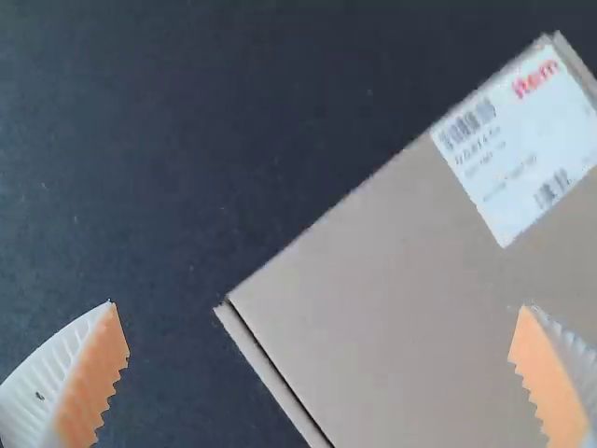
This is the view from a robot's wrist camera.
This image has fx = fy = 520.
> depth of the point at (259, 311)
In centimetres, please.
about 18.1 centimetres
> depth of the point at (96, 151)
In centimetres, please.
about 29.5 centimetres
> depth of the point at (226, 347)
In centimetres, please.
about 27.1 centimetres
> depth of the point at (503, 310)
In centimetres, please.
about 17.5 centimetres
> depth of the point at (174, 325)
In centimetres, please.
about 27.5 centimetres
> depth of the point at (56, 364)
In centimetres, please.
about 9.7 centimetres
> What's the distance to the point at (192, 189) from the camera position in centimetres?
about 28.5 centimetres
